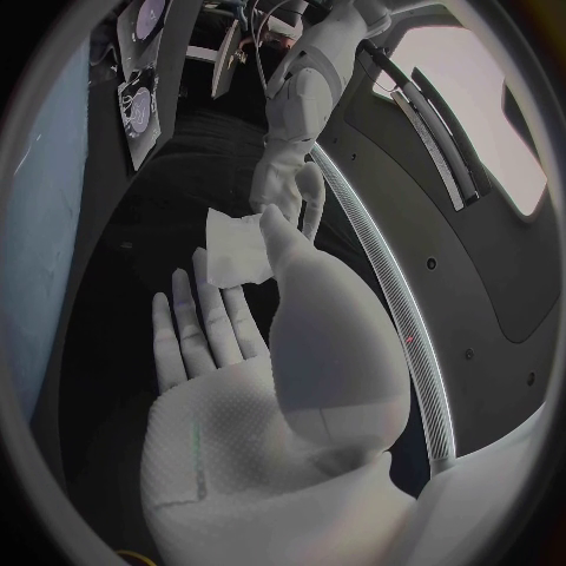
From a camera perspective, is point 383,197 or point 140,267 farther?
point 383,197

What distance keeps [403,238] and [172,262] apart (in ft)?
5.88

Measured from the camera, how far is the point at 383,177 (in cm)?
134.9

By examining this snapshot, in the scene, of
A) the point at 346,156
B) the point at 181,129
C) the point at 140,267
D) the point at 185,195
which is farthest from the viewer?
the point at 346,156

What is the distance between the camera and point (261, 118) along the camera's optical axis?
6.297ft

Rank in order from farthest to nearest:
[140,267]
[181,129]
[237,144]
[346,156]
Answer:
[346,156] → [237,144] → [181,129] → [140,267]

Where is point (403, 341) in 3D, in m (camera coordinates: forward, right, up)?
(1.133, 1.126, -0.421)

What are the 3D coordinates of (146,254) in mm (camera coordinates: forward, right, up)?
(549, -577, 101)

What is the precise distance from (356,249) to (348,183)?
2.675ft

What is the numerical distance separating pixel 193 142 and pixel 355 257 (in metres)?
1.72

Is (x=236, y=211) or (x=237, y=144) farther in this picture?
(x=237, y=144)

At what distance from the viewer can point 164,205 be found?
681 mm

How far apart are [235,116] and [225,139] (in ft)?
3.08

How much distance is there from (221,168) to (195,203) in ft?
1.43

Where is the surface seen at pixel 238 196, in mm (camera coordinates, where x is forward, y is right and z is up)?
(1009, -275, 477)

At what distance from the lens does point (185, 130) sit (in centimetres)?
108.2

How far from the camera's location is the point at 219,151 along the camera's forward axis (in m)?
1.15

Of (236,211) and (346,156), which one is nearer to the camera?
(236,211)

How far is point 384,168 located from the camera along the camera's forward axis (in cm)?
131.7

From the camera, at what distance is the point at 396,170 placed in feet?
3.93

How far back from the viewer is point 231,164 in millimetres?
1142

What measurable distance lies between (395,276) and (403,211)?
0.52 m

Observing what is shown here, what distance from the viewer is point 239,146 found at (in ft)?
4.47
